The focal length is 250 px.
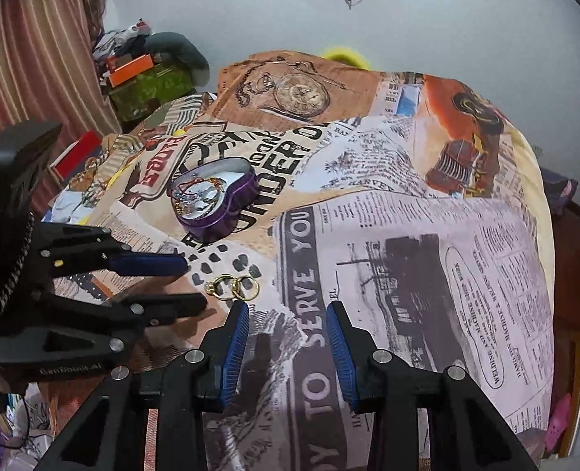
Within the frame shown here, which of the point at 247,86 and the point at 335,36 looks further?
the point at 335,36

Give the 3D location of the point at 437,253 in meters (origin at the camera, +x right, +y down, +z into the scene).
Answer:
(0.132, 0.015, 0.199)

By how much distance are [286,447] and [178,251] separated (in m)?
0.216

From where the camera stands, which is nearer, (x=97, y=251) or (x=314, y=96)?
(x=97, y=251)

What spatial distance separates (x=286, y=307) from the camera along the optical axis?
0.545 ft

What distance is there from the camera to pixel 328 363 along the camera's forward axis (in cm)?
13.5

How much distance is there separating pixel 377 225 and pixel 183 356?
17.7 cm

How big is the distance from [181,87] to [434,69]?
5.082 feet

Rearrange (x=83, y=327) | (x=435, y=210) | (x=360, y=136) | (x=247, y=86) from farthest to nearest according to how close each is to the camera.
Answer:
1. (x=247, y=86)
2. (x=360, y=136)
3. (x=435, y=210)
4. (x=83, y=327)

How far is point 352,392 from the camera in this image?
0.066 meters

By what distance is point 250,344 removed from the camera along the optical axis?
0.145 m

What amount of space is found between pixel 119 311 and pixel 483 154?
573 mm

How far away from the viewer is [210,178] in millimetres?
289

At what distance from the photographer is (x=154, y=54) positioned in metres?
1.078

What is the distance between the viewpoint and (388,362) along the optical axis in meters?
0.071

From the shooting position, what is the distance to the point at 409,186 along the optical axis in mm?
245

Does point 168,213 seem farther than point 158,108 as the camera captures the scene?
No

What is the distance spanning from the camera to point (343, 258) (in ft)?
0.642

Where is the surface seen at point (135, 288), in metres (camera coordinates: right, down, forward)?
(-0.128, 0.043, 0.180)

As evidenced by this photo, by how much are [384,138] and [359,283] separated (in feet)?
0.784

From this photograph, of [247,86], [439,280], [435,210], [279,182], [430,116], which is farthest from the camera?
[247,86]

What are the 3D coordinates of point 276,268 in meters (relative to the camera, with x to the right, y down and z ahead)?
(-0.010, 0.025, 0.189)

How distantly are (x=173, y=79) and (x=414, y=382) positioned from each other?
6.020 feet
